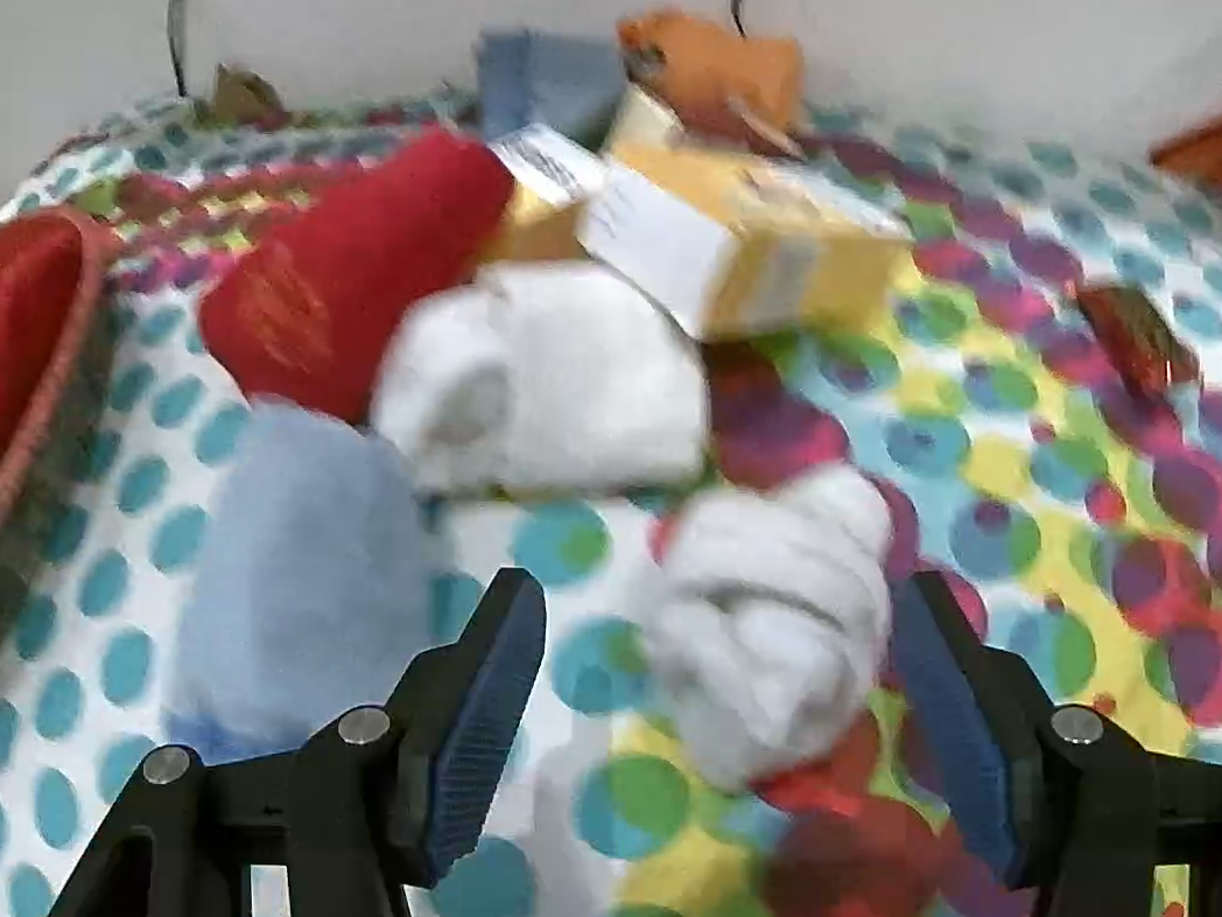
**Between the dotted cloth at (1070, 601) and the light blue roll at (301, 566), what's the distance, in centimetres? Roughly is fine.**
About 18cm apart.

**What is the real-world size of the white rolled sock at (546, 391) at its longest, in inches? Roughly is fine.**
I'd guess 3in.

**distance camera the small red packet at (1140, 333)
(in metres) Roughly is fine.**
Close to 0.20m.

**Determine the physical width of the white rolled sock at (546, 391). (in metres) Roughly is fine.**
I'd estimate 0.06m.

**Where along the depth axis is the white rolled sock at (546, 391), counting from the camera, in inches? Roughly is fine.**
Depth: 6in.

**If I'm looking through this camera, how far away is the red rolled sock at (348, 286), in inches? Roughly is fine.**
It's 7in away.

